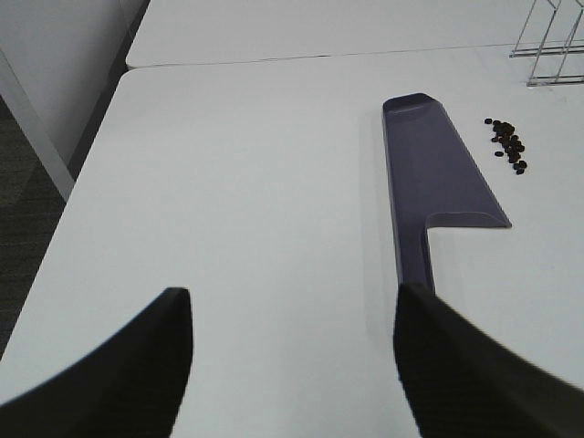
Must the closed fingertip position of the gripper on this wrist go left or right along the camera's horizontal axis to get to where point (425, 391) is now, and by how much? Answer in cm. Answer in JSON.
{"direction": "right", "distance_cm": 3.0}

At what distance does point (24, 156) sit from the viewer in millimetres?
1787

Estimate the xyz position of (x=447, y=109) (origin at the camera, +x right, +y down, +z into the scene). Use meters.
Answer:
(0.205, -0.117, 0.592)

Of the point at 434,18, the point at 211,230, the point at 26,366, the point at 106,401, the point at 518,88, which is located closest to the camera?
the point at 106,401

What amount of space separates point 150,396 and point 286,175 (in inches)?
17.32

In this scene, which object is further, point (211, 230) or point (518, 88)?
point (518, 88)

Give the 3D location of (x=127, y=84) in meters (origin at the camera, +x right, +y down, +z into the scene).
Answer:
(-0.242, -0.170, 0.672)

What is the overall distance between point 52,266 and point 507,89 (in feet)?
1.954

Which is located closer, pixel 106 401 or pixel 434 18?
pixel 106 401

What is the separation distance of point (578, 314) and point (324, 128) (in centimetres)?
33.7

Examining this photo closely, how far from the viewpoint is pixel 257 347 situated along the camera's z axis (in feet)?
1.259

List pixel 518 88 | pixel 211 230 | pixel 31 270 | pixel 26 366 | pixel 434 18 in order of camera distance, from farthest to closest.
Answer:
pixel 31 270
pixel 434 18
pixel 518 88
pixel 211 230
pixel 26 366

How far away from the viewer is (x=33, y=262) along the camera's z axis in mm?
1443

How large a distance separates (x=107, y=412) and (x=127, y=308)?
14.84 inches

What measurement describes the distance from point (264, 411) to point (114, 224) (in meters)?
0.258

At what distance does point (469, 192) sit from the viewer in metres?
0.489

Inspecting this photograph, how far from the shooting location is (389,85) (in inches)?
25.01

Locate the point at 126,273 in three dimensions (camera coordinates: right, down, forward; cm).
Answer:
(-16.1, 7.3, 44.4)

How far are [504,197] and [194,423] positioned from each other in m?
0.374

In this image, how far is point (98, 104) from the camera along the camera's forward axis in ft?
2.400

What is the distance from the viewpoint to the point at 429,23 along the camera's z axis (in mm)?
747

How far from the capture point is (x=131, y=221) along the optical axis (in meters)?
0.489

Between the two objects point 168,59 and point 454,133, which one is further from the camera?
point 168,59

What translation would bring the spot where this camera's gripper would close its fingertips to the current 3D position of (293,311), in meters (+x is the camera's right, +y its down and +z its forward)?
(0.003, 0.069, 0.284)

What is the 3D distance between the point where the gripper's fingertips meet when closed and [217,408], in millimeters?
272

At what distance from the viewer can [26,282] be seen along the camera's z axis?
1.395 m

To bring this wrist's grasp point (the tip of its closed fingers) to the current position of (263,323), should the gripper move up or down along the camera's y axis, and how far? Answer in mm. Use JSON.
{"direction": "down", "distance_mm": 78}
